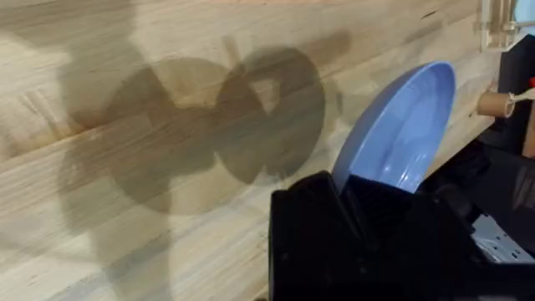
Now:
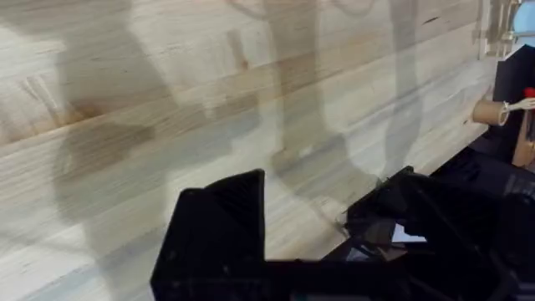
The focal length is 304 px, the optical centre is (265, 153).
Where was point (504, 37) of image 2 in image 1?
[506, 27]
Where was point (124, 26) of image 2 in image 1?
[120, 37]
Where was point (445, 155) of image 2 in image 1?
[452, 149]
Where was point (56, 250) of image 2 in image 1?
[63, 260]
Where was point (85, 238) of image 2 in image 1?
[92, 248]
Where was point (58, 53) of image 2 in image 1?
[57, 68]
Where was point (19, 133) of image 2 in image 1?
[20, 148]
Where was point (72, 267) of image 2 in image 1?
[79, 277]
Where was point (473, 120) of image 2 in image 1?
[478, 113]
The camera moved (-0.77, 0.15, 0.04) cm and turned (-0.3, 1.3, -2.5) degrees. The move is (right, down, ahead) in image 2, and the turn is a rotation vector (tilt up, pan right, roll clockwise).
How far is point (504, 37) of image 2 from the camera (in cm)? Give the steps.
Same point in image 1: (506, 27)
Lens distortion: small
Corrected for the turn = (506, 27) rotated by (0.3, -1.3, 2.5) degrees = (501, 38)
Shift in x = 501 - 504 = -3 px, too small to triangulate
Estimated depth: about 65.4 cm
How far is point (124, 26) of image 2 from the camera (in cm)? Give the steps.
Same point in image 1: (120, 37)
Lens distortion: small
Corrected for the turn = (120, 37) rotated by (0.3, -1.3, 2.5) degrees = (116, 27)
Shift in x = 116 - 124 = -8 px, too small to triangulate
Estimated depth: about 27.6 cm
